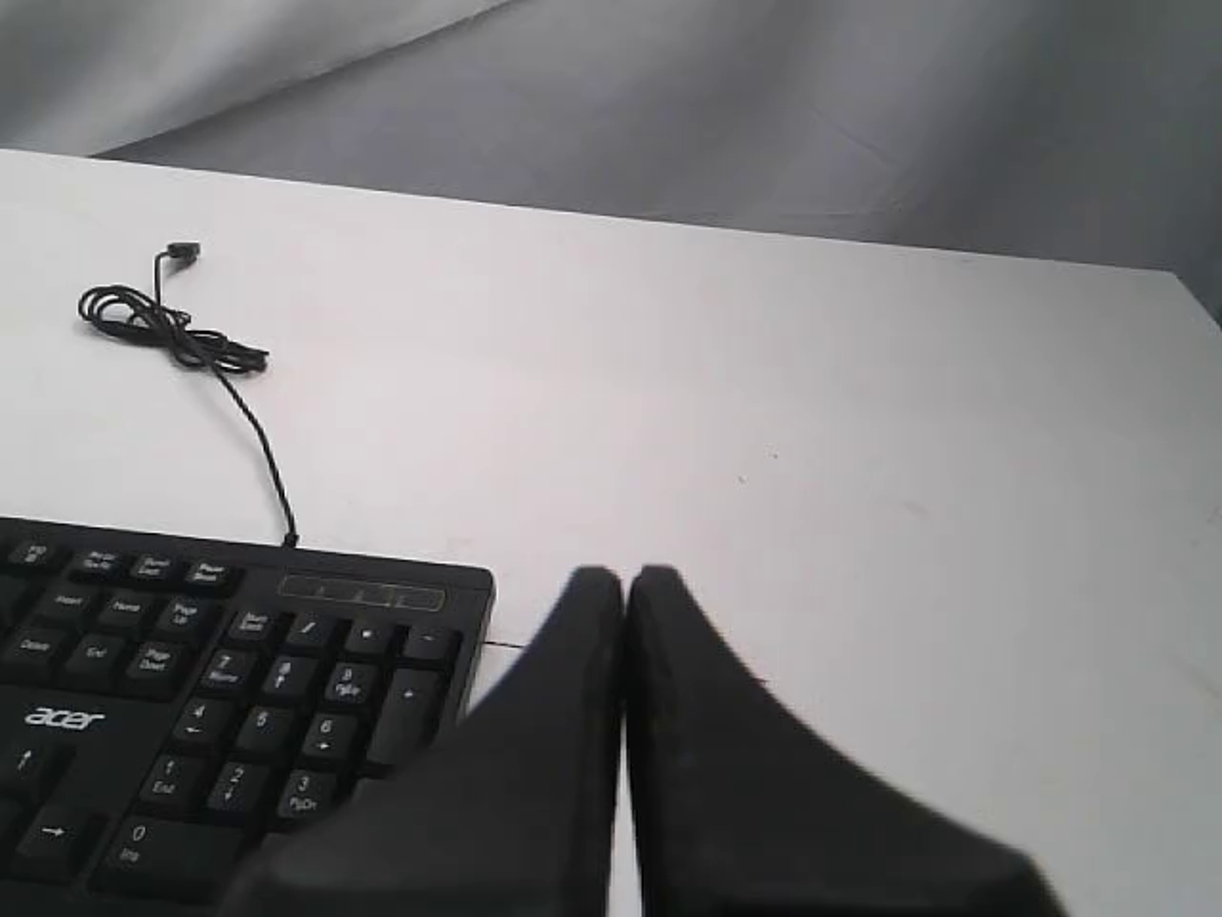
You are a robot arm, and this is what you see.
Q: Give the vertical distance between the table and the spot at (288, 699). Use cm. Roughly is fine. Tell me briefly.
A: Its height is 3 centimetres.
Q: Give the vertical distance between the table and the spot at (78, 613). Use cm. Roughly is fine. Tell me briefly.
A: Its height is 3 centimetres.
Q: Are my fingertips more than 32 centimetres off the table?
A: no
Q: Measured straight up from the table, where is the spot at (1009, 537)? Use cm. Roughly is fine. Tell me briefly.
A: It's 0 centimetres up.
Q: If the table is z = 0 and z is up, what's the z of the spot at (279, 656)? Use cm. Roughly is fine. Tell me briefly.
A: Its height is 3 centimetres.
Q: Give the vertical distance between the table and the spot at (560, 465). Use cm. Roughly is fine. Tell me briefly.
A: Its height is 0 centimetres.
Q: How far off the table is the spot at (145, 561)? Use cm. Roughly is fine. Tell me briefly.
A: Its height is 3 centimetres.
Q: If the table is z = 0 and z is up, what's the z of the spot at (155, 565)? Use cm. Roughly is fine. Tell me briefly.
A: Its height is 3 centimetres.
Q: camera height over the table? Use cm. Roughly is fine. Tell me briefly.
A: The camera is at 27 centimetres.
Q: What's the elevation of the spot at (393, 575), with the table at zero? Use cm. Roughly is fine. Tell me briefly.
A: It's 2 centimetres up.
